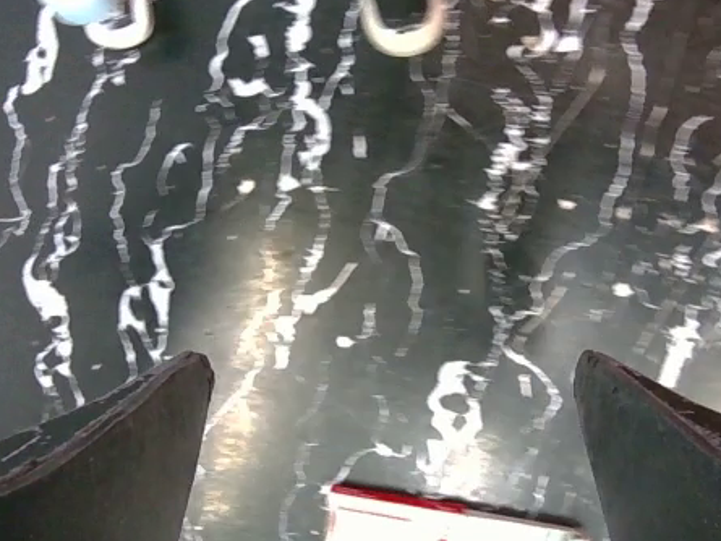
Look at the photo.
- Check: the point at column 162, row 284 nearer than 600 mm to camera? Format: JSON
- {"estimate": true}
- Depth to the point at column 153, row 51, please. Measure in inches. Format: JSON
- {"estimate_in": 12.7}
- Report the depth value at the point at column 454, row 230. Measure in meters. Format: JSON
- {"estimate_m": 0.305}
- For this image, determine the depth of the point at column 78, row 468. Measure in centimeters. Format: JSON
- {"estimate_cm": 9.0}
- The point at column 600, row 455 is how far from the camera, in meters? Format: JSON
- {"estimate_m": 0.127}
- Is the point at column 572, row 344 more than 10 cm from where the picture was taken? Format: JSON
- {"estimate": true}
